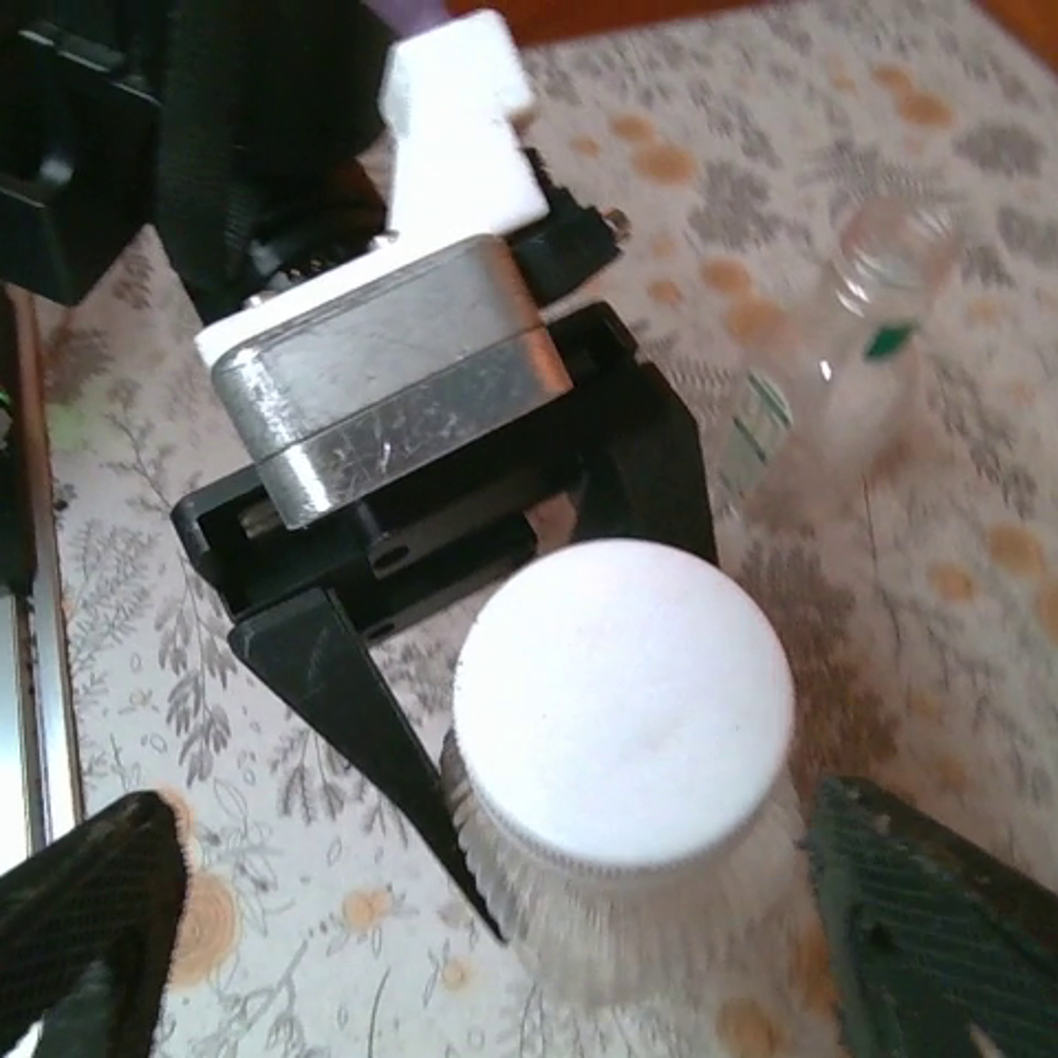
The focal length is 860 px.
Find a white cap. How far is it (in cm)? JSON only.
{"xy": [624, 695], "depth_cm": 9.7}
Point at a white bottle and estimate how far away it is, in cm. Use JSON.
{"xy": [821, 402], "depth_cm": 33.4}
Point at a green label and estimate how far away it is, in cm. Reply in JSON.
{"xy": [889, 340], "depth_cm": 30.8}
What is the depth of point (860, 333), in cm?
30.7
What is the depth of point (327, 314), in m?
0.10
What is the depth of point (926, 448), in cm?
43.8
